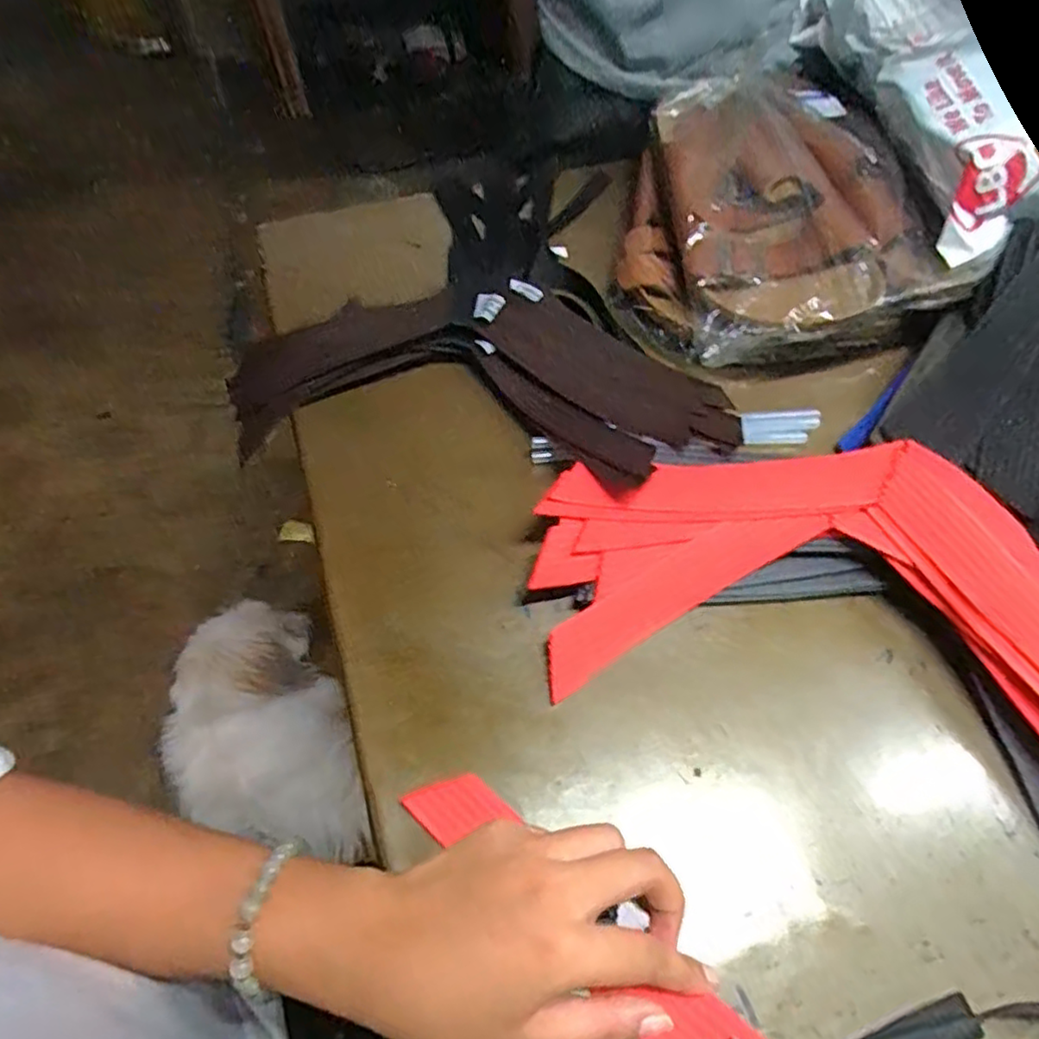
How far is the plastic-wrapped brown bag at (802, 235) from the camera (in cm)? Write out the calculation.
Opposite edges: (616, 254), (995, 254)
Real size ≈ 28.9 cm
Size in the image = 995 - 616 = 379 px
Focal length ≈ 650 px
Depth = focal length · real size / size in the image = 650 · 28.9 / 379 = 49.6 cm
